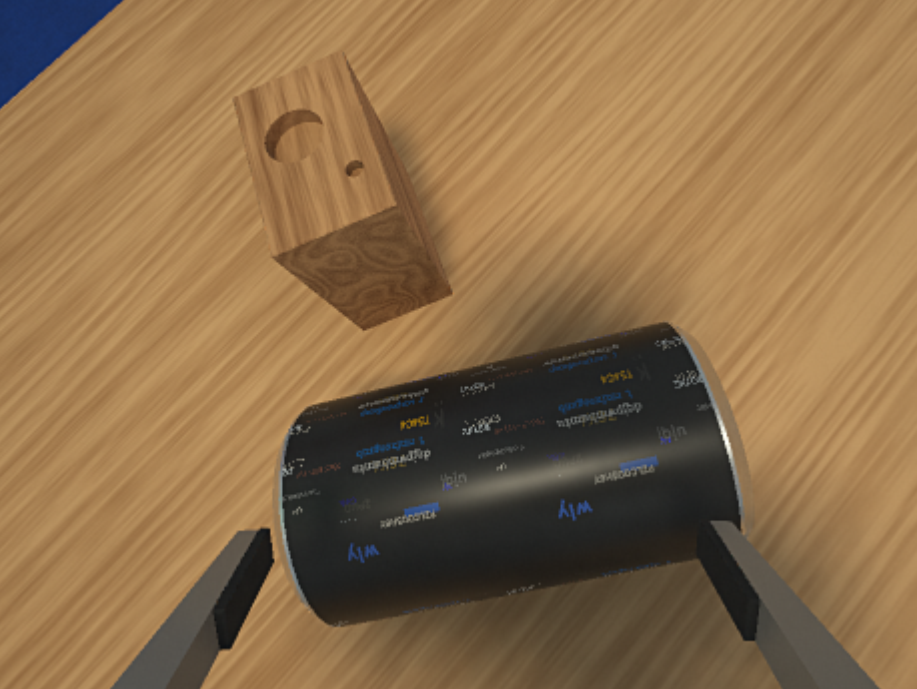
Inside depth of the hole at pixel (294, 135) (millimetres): 6
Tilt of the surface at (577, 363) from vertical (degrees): 48
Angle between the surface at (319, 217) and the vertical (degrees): 90
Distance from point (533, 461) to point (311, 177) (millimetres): 105
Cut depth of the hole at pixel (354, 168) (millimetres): 4
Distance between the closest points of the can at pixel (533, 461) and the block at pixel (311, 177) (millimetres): 36
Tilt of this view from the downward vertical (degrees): 20
